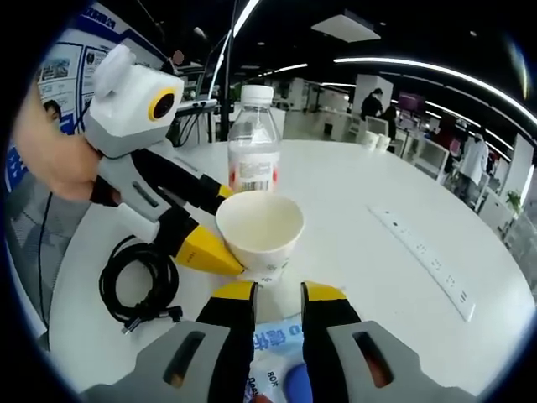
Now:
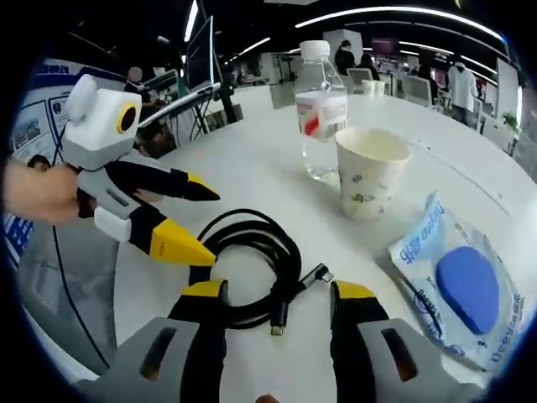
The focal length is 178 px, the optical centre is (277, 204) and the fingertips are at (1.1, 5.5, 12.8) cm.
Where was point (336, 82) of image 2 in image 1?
[266, 137]
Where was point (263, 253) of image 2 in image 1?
[149, 271]
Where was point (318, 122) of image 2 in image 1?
[234, 177]
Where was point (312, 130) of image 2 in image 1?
[232, 182]
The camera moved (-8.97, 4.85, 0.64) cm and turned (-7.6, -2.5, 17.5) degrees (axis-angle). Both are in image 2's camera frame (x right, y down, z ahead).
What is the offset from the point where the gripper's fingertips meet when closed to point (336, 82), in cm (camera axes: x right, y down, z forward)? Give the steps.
Same point in image 1: (266, 137)
Lens distortion: too large to triangulate
Estimated depth ≈ 14.9 cm
Right of the camera ≈ 6.4 cm
Down from the camera ≈ -13.1 cm
From the fingertips = (right, down, depth) - fingertips = (6.4, -13.1, 14.9) - (1.1, 5.5, 12.8) = (5.3, -18.6, 2.1) cm
Is that point where the fingertips would close? no
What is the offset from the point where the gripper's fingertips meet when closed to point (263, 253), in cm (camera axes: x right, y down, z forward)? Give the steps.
Same point in image 1: (149, 271)
Lens distortion: too large to triangulate
Estimated depth ≈ 15.6 cm
Right of the camera = (x - centre x) × depth / focal length = (263 - 277) × 15.6 / 178 = -1.2 cm
Down from the camera = (y - centre y) × depth / focal length = (253 - 204) × 15.6 / 178 = 4.3 cm
From the fingertips = (right, down, depth) - fingertips = (-1.2, 4.3, 15.6) - (1.1, 5.5, 12.8) = (-2.3, -1.2, 2.8) cm
Is that point where the fingertips would close? no
